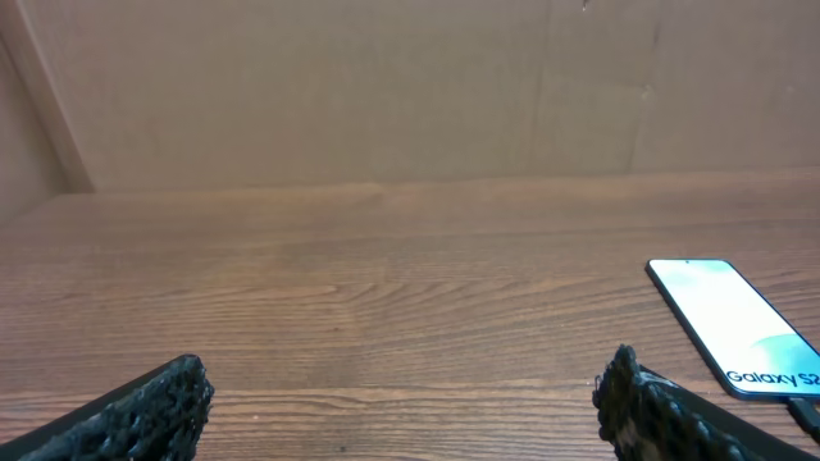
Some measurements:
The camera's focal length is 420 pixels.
tool tip to the phone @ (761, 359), distance please
(Unit: millimetres)
Answer:
Roughly 327 mm
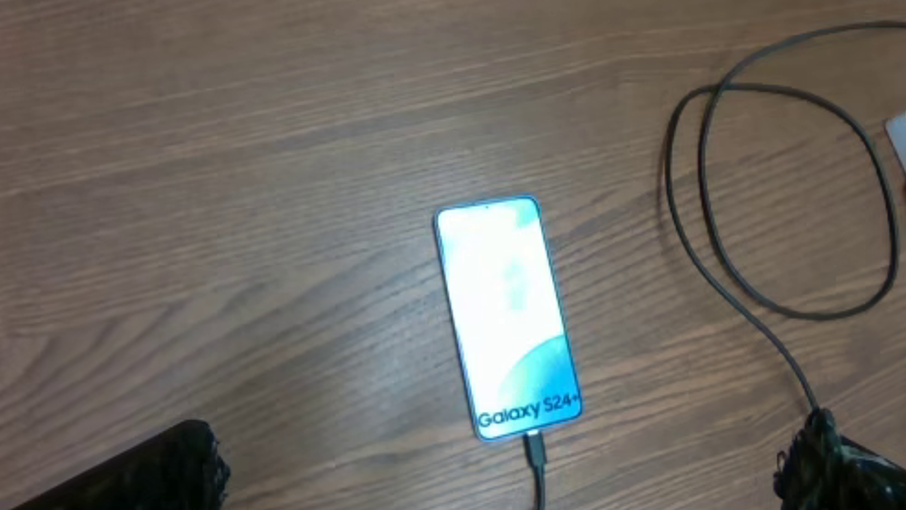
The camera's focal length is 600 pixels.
tool tip to the phone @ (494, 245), distance please
(Unit: millimetres)
Answer:
Roughly 322 mm
